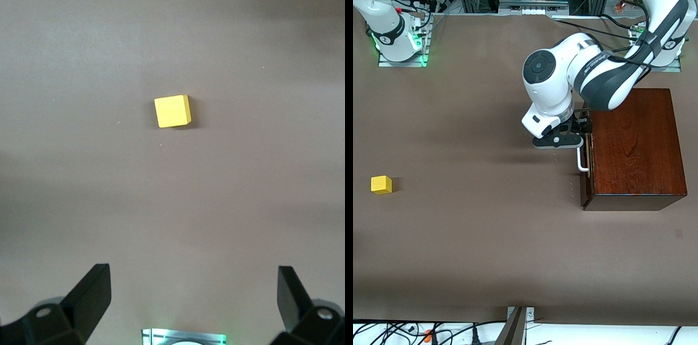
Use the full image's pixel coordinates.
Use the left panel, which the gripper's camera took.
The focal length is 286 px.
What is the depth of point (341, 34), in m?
0.472
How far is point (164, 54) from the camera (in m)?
0.502
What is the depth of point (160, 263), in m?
0.613
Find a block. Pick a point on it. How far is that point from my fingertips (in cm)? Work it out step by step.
Where the fingertips would meet: at (196, 273), depth ≈ 16.4 cm
Block: at (172, 111), depth ≈ 47.5 cm
Ahead = object depth − fingertip depth = 47.5 − 16.4 = 31.1 cm
Right of the fingertips ≈ -6.2 cm
Down from the fingertips ≈ -15.7 cm
Distance = √(ahead² + right² + down²) = √(31.1² + (-6.2)² + (-15.7)²) = 35.4 cm
